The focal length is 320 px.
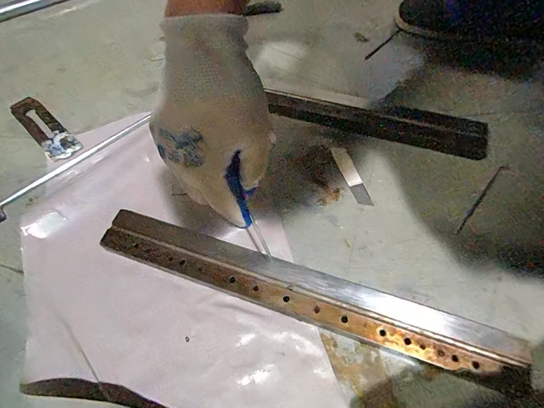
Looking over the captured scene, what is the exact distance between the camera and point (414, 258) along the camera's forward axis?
382 millimetres

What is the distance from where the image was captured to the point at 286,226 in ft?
1.312

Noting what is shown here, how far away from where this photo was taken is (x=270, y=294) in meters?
0.340

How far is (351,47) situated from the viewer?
1.879 feet

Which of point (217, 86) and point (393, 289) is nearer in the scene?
point (217, 86)

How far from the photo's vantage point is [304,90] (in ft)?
1.622

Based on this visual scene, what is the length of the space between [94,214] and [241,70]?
0.280 metres

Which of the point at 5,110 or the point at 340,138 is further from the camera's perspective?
the point at 5,110

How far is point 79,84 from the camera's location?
1.741 feet

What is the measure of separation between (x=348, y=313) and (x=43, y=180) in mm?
429

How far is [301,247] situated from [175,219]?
6.31 inches

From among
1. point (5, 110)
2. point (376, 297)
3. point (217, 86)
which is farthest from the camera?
point (5, 110)

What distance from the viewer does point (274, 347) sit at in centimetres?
33.2

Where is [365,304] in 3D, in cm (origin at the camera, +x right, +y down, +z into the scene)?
(9.5, 10.3, 33.7)

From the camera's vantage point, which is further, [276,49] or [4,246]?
[276,49]

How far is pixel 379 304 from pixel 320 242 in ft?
0.309

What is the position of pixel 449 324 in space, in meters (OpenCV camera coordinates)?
(0.173, 0.117, 0.327)

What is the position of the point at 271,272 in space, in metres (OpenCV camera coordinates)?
(-0.001, 0.074, 0.353)

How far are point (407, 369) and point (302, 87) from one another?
392 mm

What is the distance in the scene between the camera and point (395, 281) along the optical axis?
0.365 meters

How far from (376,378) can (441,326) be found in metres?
0.082

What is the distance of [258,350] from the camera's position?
0.329 meters

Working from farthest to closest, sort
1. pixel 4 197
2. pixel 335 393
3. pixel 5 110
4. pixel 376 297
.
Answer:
1. pixel 5 110
2. pixel 4 197
3. pixel 376 297
4. pixel 335 393
